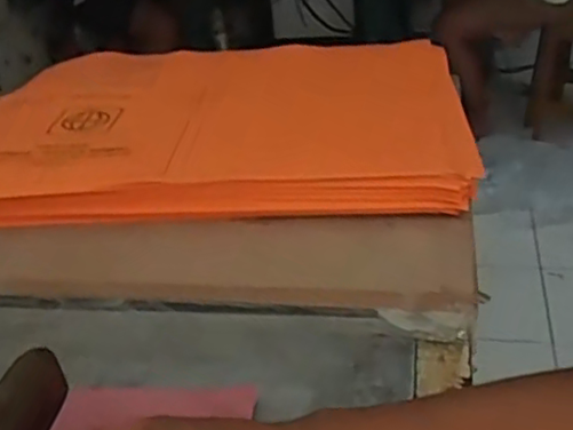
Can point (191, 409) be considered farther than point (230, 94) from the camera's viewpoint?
No

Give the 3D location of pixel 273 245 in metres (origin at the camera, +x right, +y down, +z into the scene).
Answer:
(-0.010, 0.024, 0.581)

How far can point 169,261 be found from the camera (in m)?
0.582

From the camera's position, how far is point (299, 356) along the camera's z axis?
490 millimetres

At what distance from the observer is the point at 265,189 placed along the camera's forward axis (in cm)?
62.5

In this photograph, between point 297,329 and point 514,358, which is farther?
point 514,358

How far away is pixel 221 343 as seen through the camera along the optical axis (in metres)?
0.507

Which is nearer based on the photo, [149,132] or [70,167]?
[70,167]

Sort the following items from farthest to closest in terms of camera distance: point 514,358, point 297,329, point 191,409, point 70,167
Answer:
point 514,358, point 70,167, point 297,329, point 191,409

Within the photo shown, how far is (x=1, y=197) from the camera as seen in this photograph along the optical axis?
657 mm

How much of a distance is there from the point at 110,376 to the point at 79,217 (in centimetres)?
18.4

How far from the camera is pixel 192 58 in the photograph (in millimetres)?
892

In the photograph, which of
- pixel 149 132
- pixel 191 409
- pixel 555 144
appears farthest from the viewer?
pixel 555 144

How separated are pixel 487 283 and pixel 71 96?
5.250 ft

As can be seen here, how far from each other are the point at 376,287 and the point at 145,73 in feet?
1.485

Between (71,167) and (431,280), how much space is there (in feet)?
1.130

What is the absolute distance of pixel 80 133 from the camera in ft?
2.455

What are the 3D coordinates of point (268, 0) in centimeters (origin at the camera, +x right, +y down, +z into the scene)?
(-7.1, -82.8, 277.4)

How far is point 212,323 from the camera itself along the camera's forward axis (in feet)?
1.721

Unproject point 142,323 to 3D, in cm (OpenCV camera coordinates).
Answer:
(-10.3, 7.7, 52.5)

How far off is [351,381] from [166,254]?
197 millimetres

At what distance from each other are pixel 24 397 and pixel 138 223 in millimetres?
264

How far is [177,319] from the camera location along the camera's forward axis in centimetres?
52.5
